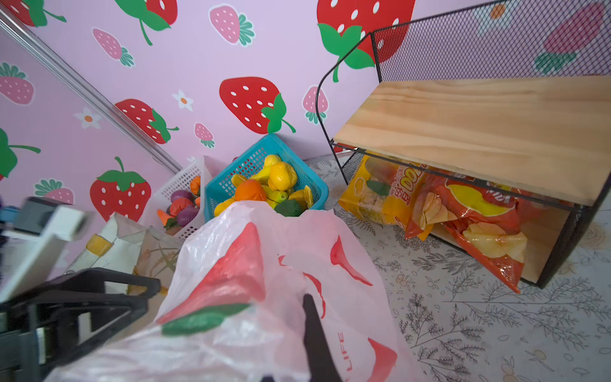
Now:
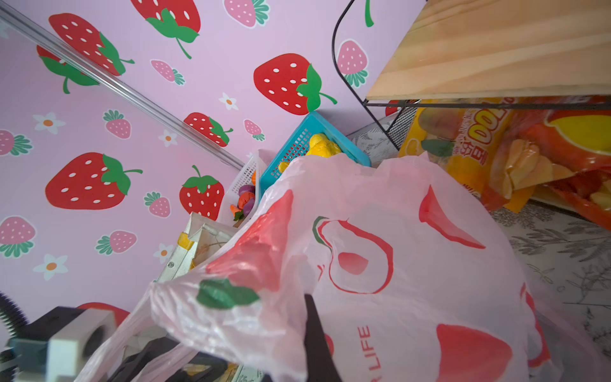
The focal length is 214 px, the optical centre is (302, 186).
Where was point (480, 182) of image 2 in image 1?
[406, 217]
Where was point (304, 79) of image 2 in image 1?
[270, 104]
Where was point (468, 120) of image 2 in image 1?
[400, 173]
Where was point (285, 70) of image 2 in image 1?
[254, 90]
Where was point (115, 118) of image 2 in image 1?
[11, 75]
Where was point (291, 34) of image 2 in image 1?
[268, 63]
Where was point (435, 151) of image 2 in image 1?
[376, 190]
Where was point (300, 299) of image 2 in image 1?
moved
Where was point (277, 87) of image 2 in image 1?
[242, 103]
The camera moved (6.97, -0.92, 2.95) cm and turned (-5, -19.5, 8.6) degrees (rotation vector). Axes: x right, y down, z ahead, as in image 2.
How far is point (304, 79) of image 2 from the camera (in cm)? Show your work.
In image 1: (270, 104)
Lens distortion: small, but non-square pixels can throw off triangulation
Depth by eye ≈ 53.1 cm
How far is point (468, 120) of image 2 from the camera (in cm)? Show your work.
In image 1: (400, 173)
Lens distortion: small
Corrected for the turn = (400, 173) rotated by (5, 19.5, -8.6) degrees = (506, 123)
Parallax in x = 506 - 468 = 38 px
Pixels from centre = 506 - 302 = 204 px
Depth = (focal length × move right - pixels from centre × move ahead) / parallax = (214 × 6.97 - 204 × 2.95) / 38 = (1491.58 - 601.8) / 38 = 889.78 / 38 = 23.4 cm
